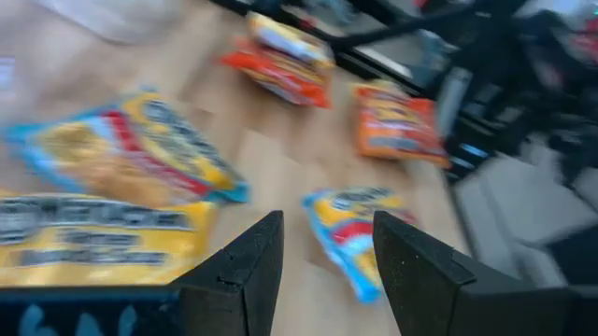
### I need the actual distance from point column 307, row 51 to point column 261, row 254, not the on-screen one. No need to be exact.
38 cm

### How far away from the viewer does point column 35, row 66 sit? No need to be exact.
28 cm

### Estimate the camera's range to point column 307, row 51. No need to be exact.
41 cm

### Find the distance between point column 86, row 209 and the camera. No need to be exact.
16 cm

